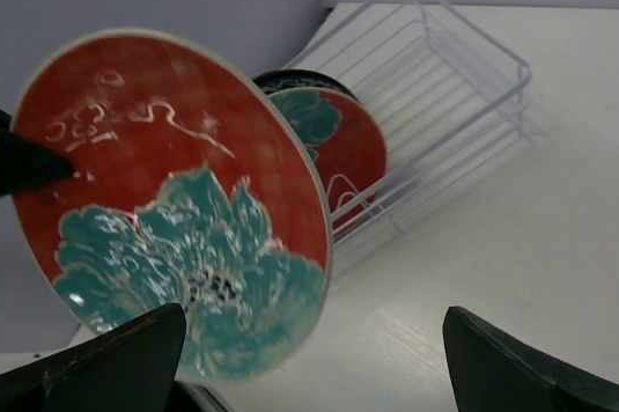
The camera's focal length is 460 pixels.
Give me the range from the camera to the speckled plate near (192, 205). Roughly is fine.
27 cm

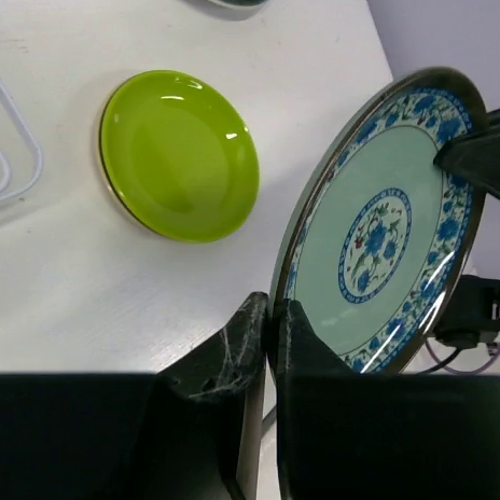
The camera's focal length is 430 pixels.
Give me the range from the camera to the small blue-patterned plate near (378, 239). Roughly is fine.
20 cm

